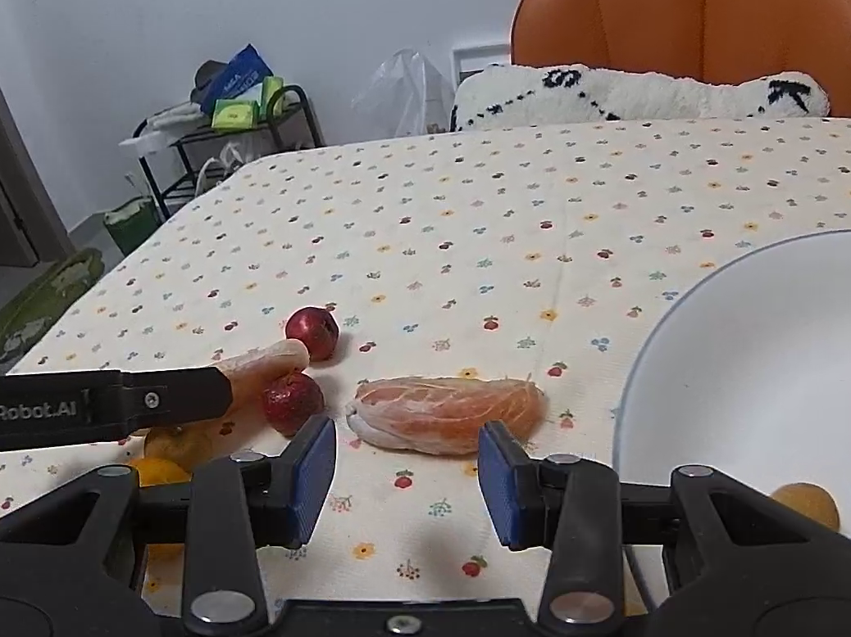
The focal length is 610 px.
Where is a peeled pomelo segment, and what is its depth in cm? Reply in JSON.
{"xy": [429, 415], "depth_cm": 20.4}
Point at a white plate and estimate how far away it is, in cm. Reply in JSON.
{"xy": [803, 359], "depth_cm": 18.4}
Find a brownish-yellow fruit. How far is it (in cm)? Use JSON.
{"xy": [816, 500], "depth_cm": 12.2}
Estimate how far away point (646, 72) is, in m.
0.70
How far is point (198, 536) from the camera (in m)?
0.07
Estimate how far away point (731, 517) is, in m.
0.08
